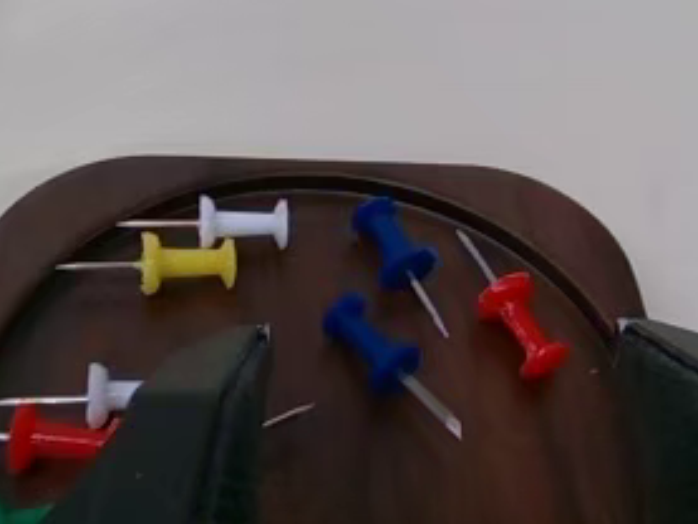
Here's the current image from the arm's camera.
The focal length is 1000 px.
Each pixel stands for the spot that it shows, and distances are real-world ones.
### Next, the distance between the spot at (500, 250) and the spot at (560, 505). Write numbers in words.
four centimetres

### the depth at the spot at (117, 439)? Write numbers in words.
eight centimetres

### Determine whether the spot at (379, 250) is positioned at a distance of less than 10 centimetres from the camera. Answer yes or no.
no

